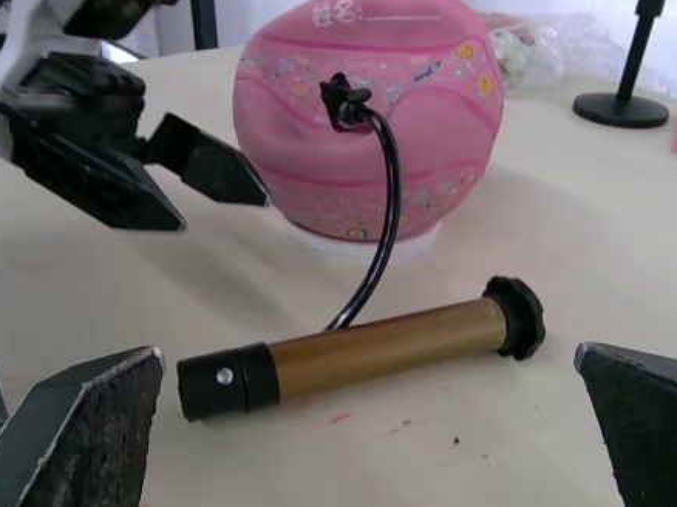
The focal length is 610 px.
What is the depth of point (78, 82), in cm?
26.6
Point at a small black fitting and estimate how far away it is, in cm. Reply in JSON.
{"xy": [513, 296], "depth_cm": 30.6}
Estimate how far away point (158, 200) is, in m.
0.242
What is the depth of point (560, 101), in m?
0.699
